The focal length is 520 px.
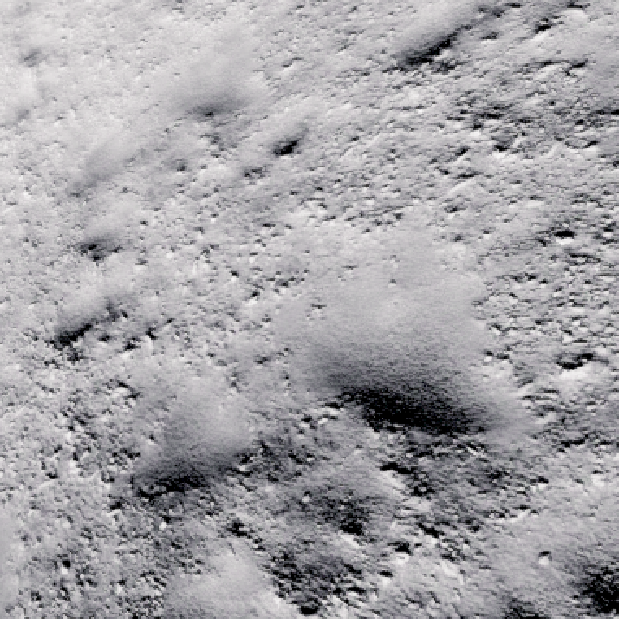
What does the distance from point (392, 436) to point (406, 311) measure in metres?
0.87

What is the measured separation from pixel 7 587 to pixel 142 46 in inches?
253

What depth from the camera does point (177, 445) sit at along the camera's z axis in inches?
150

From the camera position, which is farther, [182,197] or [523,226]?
[182,197]

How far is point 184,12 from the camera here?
686cm

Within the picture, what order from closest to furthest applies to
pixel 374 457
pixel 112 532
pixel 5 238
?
pixel 374 457 → pixel 112 532 → pixel 5 238

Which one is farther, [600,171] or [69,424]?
[69,424]

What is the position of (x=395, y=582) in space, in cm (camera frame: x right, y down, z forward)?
(45, 143, 262)

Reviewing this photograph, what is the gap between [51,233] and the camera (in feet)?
20.1

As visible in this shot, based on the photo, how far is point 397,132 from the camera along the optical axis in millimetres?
4391

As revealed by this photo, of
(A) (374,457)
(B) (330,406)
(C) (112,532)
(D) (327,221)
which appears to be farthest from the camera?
(D) (327,221)

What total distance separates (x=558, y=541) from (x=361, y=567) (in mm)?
983

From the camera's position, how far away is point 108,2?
762cm

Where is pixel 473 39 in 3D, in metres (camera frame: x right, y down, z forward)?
(1.28, -2.10, 4.48)

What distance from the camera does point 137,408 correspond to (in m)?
4.23

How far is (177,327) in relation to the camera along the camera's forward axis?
14.7ft

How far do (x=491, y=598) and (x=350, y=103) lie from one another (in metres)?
4.01

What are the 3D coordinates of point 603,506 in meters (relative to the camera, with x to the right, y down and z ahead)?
(1.35, 0.92, 2.43)

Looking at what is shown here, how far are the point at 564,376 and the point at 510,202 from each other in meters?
1.28

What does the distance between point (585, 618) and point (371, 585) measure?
38.6 inches

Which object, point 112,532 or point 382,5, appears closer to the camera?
point 112,532

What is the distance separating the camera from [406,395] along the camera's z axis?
3.19 meters

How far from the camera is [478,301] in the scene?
3310 mm
